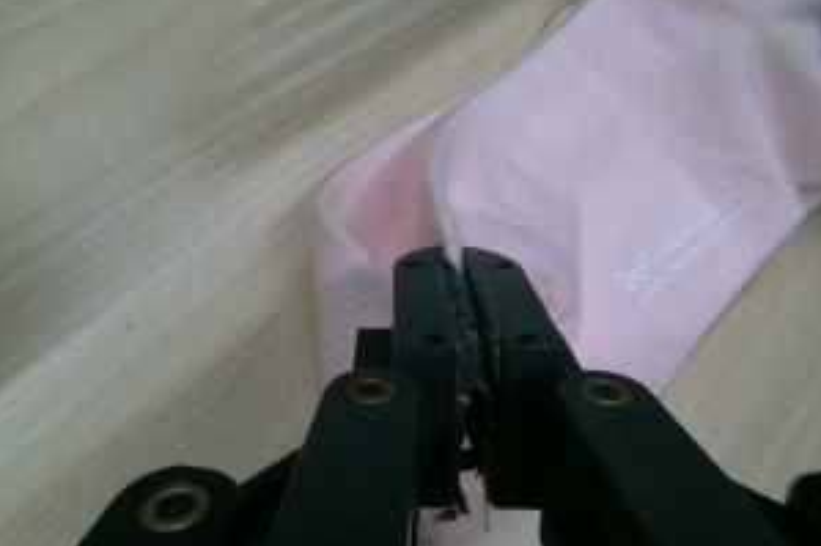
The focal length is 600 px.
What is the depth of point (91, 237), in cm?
11.9
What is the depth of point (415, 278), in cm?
8.9
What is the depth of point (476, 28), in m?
0.170
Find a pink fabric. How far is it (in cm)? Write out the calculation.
Location: (638, 160)
Edge pixels: (514, 67), (711, 321)
Size in pixels = √((711 - 514)² + (321 - 67)²) = 321 px
Physical size ≈ 8.1 cm
Depth = focal length · physical size / size in pixels = 600 · 8.1 / 321 = 15.1 cm
